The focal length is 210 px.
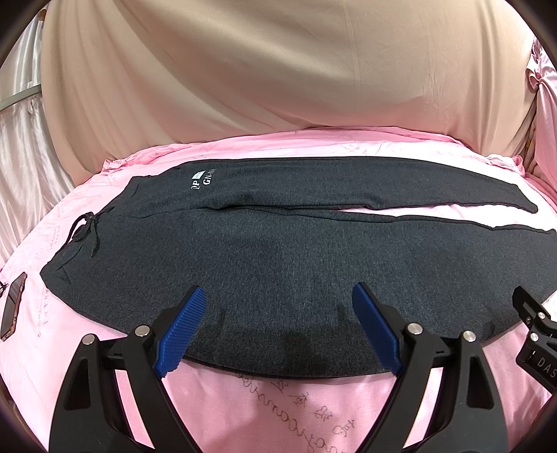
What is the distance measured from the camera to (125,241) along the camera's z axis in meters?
0.230

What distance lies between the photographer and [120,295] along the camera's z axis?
165 mm

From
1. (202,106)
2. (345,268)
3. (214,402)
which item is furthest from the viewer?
(202,106)

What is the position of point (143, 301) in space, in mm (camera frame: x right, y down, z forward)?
(-121, 67, 162)

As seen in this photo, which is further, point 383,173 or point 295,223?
point 383,173

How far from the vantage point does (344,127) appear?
1.456ft

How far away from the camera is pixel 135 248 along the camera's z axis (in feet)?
0.718

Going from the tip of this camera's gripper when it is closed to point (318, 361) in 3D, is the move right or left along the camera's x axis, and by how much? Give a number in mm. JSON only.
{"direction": "right", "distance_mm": 27}

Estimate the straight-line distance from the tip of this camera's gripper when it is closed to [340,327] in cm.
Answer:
5.6

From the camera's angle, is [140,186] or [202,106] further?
[202,106]

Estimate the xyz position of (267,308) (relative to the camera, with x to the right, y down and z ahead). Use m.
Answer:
(-0.006, 0.060, 0.152)

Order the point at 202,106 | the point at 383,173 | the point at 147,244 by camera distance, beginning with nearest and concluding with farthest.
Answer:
the point at 147,244 < the point at 383,173 < the point at 202,106

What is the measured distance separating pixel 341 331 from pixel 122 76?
0.648m

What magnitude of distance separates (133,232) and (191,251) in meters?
0.112

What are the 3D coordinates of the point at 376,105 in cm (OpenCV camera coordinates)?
(20.7, -25.3, 35.4)

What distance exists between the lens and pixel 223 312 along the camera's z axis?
15.2 cm

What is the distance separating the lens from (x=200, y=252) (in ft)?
0.678

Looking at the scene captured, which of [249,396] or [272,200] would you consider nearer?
[249,396]

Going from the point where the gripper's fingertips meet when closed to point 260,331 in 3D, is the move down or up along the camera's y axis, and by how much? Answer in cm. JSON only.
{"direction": "down", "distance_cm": 3.7}

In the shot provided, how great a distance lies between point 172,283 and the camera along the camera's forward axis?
0.587 feet

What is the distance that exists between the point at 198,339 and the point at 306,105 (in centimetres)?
43.8

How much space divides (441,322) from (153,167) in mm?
640

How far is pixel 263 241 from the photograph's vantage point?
0.211 meters

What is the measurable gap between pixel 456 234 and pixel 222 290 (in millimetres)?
254

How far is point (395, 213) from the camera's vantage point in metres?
0.232

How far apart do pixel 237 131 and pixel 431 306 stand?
0.498 meters

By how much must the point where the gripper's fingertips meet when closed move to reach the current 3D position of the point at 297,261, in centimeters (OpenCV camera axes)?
(1.9, -0.6, 5.6)
